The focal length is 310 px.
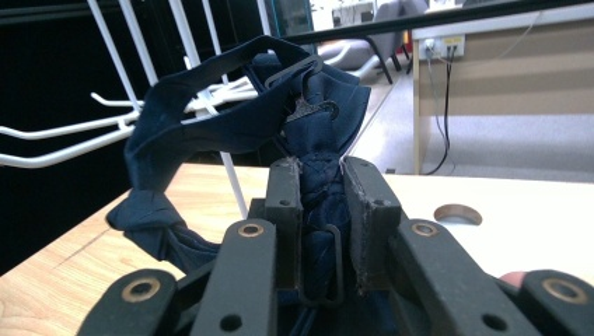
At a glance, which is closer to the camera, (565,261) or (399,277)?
(399,277)

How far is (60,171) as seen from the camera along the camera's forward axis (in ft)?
3.32

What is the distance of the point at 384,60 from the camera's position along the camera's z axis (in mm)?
3193

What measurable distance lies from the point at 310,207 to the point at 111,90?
1.30m

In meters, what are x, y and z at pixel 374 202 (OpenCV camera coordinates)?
(0.020, 0.009, 0.078)

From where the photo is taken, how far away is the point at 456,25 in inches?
45.58

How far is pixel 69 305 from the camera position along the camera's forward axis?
339 millimetres

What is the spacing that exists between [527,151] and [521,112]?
0.42 m

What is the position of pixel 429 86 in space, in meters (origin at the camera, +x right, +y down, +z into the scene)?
(0.580, -0.356, 1.321)

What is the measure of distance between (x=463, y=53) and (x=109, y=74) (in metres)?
1.37

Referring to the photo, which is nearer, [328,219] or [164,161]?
[328,219]

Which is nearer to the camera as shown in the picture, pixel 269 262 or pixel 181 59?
pixel 269 262

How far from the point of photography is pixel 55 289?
36.9 centimetres

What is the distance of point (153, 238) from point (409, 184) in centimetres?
36.8

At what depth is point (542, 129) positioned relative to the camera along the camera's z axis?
5.567 ft

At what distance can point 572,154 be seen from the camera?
4.731 ft

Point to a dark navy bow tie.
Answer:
[318, 116]

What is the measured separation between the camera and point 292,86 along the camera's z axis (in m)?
0.13
